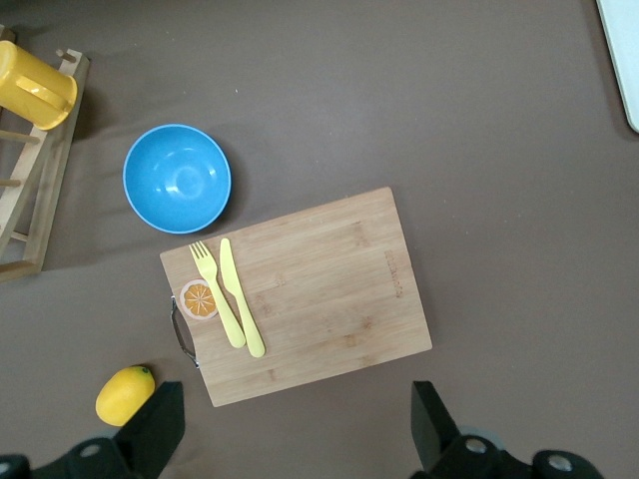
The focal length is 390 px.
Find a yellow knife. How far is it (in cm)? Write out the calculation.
Position in the image: (227, 264)
Edge pixels: (220, 244), (257, 356)
Size in the image = √((257 − 220)² + (356 − 244)²) = 118 px
Physical size ≈ 16.4 cm
Distance from the camera = focal length × physical size / size in the image = 390 × 16.4 / 118 = 54.2 cm
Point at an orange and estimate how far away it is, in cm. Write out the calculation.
Position in the image: (196, 296)
Edge pixels: (190, 282), (203, 318)
Size in the image = √((203 − 190)² + (318 − 282)²) = 38 px
Physical size ≈ 5.4 cm
Distance from the camera = focal length × physical size / size in the image = 390 × 5.4 / 38 = 55.4 cm
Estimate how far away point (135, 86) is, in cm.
51.7
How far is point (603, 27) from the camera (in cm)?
50.9
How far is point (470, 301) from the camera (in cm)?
55.1
